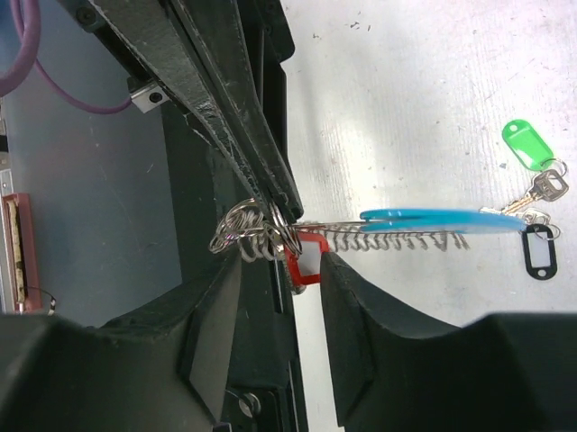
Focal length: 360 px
Project the fingertip-to-green tag located at <532, 150> vector onto the approach axis: how long is it? In centimetres, please. Round it. Format: JSON
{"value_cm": 15}
For alignment with the green tag located at <532, 150>, what lateral step should the arm take? In centimetres, please. Round it. Format: JSON Use signs: + is right.
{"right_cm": 21}
